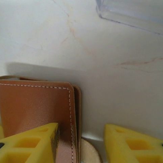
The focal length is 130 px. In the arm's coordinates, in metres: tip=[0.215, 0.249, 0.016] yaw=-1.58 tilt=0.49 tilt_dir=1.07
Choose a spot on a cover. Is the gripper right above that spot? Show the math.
Cover: at (36, 108)
Where the gripper would land: (82, 129)
Gap right in the picture ~ -0.031 m
Gap up in the picture ~ 0.014 m
Picture right, in the arm's axes = (cos(yaw), sin(yaw)) = (cos(-1.58), sin(-1.58)) = (-0.009, -1.000)
Picture up, in the arm's axes = (-sin(yaw), cos(yaw)) = (1.000, -0.009)
Move = gap right * picture right + gap up * picture up = -0.031 * (-0.009, -1.000) + 0.014 * (1.000, -0.009) = (0.014, 0.031) m
New position = tip + move = (0.215, 0.249) + (0.014, 0.031) = (0.229, 0.280) m
Distance to move = sqrt(0.014**2 + 0.031**2) = 0.034 m
Lined up (within 0.02 m)? 0.034 >= 0.02, so no
